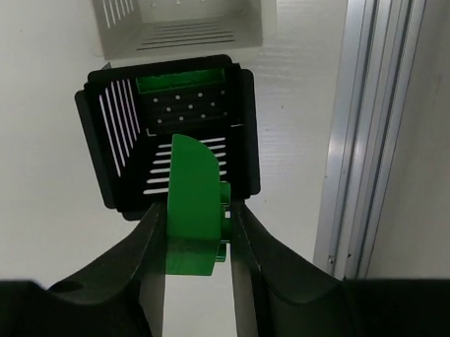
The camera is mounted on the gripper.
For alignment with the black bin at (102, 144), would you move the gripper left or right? left
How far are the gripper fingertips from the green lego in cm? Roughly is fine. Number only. 1
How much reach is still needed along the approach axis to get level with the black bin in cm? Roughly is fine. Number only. 6
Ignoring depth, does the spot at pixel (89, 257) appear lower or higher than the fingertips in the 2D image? lower
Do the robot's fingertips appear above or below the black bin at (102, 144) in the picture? below
